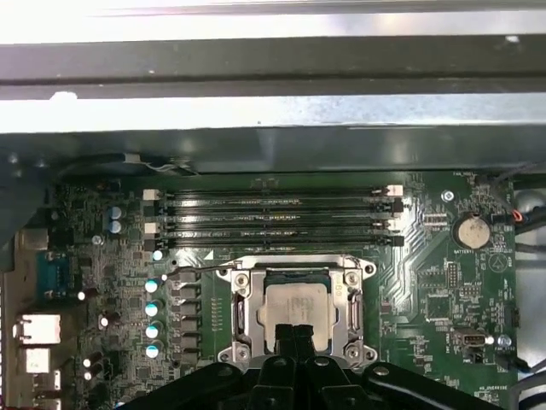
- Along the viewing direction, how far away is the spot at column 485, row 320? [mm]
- Approximately 218mm
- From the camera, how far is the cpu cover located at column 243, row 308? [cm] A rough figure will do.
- Approximately 21cm
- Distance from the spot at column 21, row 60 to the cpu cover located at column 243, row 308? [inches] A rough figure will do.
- Approximately 7in
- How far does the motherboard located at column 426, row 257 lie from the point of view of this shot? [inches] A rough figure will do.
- Approximately 9in
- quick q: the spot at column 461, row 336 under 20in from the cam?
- Yes
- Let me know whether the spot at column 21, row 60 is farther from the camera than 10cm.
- No
